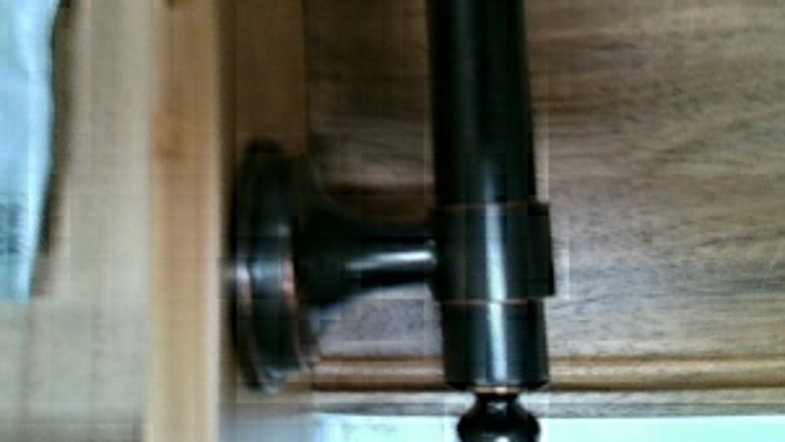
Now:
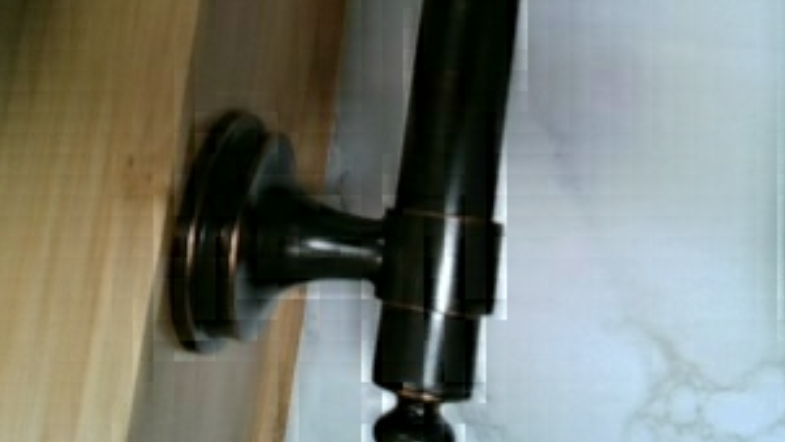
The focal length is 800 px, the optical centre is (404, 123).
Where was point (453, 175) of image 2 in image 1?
moved
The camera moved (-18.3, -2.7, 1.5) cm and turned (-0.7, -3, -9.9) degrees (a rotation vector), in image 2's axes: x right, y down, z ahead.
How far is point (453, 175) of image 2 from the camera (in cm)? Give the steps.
In image 1: it moved, so can't triangulate
Depth by eye ≈ 14.0 cm
